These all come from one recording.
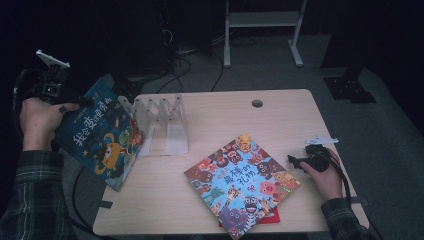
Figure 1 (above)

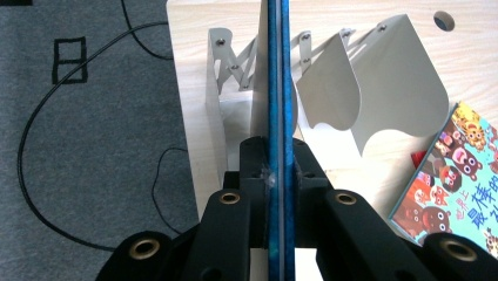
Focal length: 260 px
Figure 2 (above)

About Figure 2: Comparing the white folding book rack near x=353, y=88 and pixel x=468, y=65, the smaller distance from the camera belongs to the white folding book rack near x=353, y=88.
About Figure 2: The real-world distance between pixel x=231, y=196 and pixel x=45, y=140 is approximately 111cm.
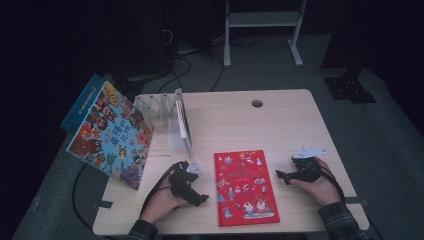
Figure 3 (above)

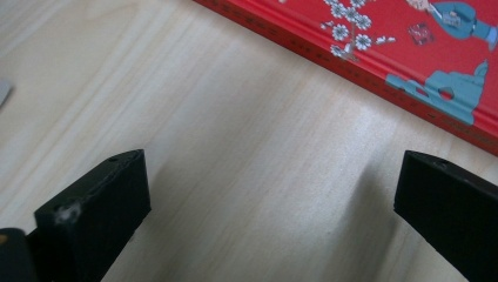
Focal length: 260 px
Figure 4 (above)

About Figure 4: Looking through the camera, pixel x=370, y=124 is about 11cm away.
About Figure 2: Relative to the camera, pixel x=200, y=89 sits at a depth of 39cm.
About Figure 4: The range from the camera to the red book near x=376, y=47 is 10cm.
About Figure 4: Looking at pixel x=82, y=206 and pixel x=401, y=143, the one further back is pixel x=401, y=143.
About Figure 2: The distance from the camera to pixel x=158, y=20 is 110cm.
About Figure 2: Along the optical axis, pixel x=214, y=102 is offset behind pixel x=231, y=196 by 21cm.
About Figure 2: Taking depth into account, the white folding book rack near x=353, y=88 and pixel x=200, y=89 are 22cm apart.
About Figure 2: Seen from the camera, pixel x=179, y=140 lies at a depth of 99cm.
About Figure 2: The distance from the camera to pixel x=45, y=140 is 91cm.
